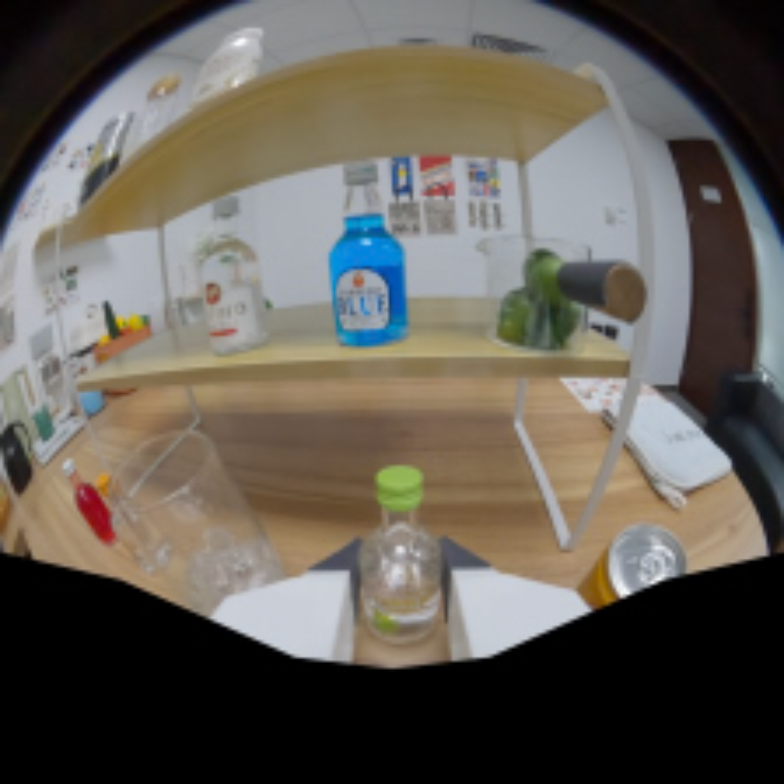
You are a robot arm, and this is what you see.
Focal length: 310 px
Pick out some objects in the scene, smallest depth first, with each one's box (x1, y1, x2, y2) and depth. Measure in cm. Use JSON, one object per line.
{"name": "wooden muddler", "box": [556, 262, 648, 322], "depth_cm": 7.0}
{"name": "green lime", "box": [525, 248, 564, 304], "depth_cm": 11.5}
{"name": "green lime", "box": [550, 301, 581, 346], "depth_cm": 12.2}
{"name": "clear glass pitcher", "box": [476, 234, 592, 354], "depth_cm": 12.6}
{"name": "green lime", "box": [497, 290, 532, 343], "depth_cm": 13.3}
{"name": "clear glass bottle", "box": [329, 161, 410, 346], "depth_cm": 13.3}
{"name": "clear glass pitcher", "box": [116, 430, 284, 616], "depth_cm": 13.5}
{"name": "clear glass bottle", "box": [200, 196, 270, 354], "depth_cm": 14.9}

